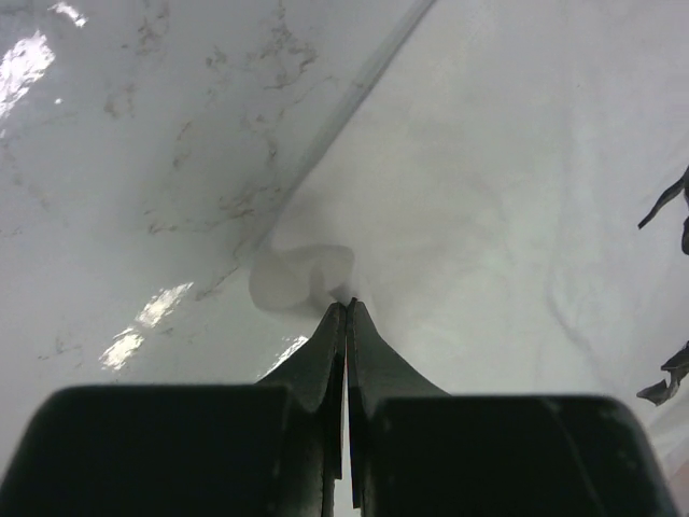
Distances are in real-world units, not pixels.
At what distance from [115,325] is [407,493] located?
15.0 centimetres

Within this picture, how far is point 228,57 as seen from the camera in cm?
13.3

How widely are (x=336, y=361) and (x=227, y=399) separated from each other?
0.061 metres

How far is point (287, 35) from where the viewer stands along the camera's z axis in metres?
0.138

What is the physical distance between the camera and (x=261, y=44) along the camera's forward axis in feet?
0.444

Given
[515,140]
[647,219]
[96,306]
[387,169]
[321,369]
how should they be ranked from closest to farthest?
[321,369], [96,306], [387,169], [515,140], [647,219]

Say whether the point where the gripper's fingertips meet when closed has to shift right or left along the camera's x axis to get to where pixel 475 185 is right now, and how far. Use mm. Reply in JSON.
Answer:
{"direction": "right", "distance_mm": 60}

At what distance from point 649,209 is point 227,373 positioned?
27.2cm

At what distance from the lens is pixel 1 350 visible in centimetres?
13.7

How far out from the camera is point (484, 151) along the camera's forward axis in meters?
0.192

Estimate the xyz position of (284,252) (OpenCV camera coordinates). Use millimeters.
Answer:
(-26, -3, 168)

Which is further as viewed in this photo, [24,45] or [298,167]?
[298,167]

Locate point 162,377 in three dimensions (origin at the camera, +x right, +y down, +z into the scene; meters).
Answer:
(-0.075, 0.047, 0.166)

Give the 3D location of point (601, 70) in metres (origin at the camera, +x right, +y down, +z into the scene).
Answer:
(0.122, -0.092, 0.203)

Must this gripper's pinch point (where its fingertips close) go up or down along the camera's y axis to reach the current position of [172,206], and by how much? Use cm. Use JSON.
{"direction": "up", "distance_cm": 3.7}

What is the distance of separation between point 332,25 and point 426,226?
92 mm

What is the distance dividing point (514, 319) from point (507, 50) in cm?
14.8

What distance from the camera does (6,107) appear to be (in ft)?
0.375

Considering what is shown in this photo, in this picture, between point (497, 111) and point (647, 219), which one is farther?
point (647, 219)

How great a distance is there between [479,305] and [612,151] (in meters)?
0.112

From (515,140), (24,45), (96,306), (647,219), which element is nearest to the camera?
(24,45)

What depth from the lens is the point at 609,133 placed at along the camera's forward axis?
0.733 feet

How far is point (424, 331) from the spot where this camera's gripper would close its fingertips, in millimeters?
84

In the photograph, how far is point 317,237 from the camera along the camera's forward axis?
17.2 cm

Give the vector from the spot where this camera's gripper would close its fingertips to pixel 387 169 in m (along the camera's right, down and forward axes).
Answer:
(0.017, -0.056, 0.023)

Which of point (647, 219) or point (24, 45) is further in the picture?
point (647, 219)

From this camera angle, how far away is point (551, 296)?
259mm
